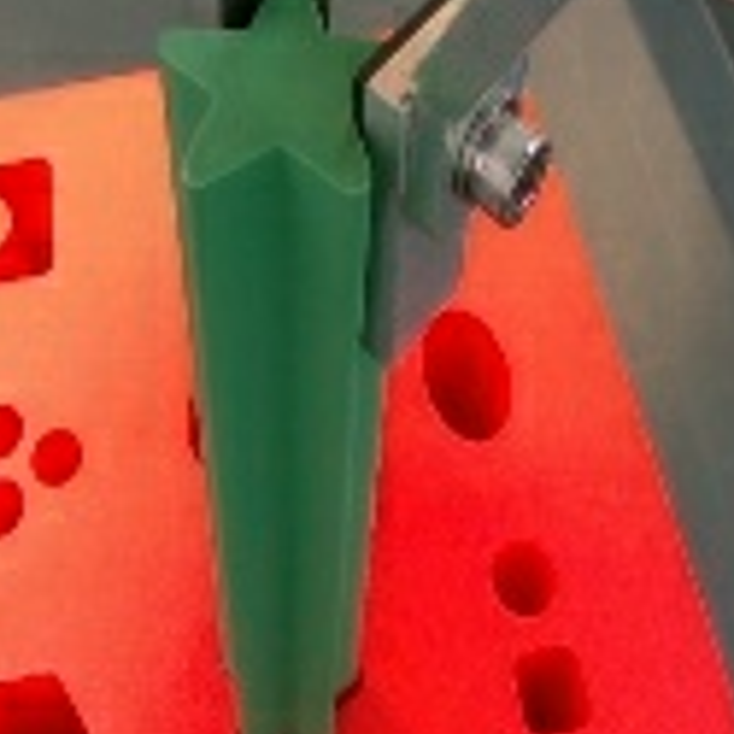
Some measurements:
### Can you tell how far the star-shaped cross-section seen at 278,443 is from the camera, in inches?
6.2 in or so.

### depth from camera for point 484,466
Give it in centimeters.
Roughly 27.4 cm.

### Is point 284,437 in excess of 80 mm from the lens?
Yes

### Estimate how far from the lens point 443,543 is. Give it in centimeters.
26.2 cm from the camera.

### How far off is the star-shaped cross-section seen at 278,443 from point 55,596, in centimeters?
They're about 12.1 cm apart.

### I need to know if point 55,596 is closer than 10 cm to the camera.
No

